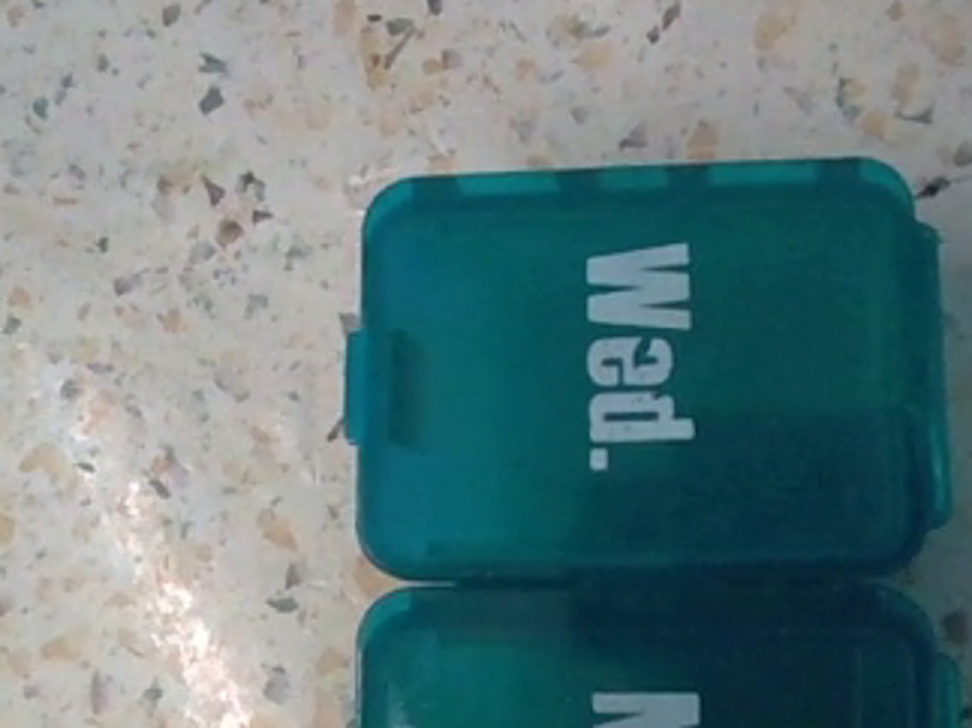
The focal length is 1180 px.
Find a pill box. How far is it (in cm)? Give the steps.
Position in the image: (660, 365)
Opposite edges: (346, 376), (939, 365)
Size in pixels = sqrt((939 - 346)^2 + (376 - 365)^2) = 593 px
True size: about 4.0 cm
Distance = focal length * true size / size in pixels = 1180 * 4.0 / 593 = 8.0 cm
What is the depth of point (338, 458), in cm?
10.5
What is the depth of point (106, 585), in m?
0.106
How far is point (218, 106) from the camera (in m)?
0.111
